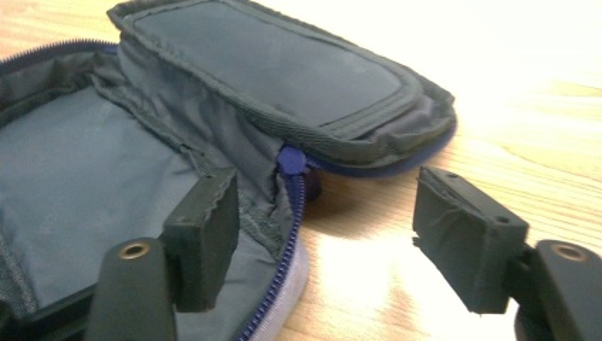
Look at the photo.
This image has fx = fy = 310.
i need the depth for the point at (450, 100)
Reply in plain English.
15.8 cm, roughly.

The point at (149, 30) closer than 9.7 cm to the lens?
no

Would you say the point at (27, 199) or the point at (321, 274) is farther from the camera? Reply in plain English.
The point at (27, 199) is more distant.

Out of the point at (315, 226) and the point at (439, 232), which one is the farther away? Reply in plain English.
The point at (315, 226) is farther.

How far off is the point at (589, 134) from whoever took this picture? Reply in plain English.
I'd estimate 15.4 cm.

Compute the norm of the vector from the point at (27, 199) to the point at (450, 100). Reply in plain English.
That's roughly 22.7 cm.

